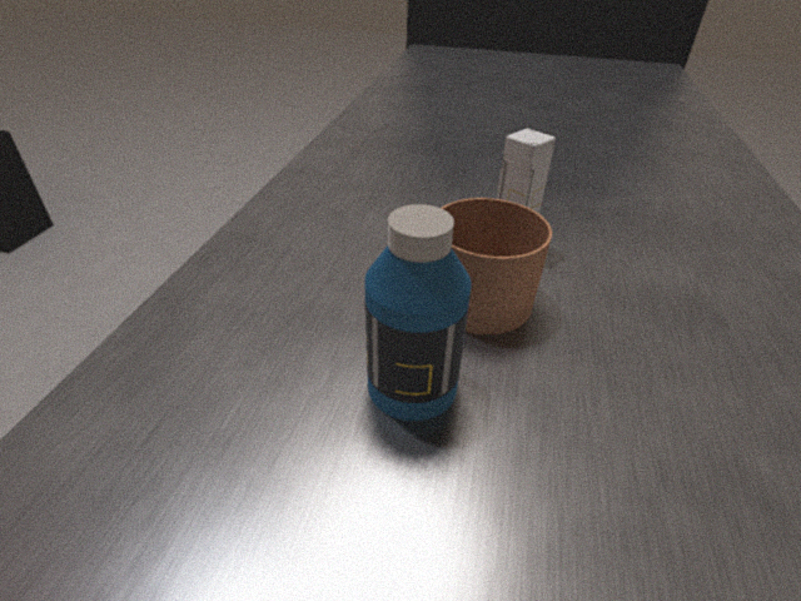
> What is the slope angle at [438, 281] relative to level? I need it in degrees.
58
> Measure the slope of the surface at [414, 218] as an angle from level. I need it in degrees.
0
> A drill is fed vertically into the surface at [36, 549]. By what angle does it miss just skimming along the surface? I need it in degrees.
90
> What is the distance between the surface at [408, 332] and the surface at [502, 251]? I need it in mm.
164
